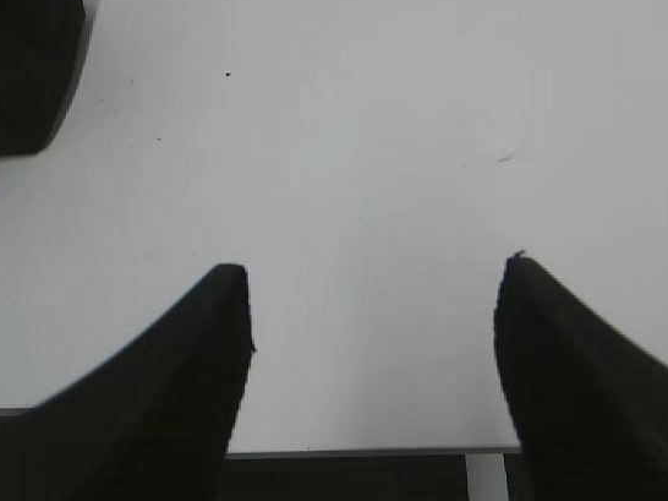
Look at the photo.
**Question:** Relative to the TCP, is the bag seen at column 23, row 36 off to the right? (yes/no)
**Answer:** No

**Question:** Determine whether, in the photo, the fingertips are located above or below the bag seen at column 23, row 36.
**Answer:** Below

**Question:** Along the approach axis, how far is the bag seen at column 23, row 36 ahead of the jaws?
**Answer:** Roughly 0.309m

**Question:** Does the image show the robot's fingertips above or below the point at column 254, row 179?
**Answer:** Below

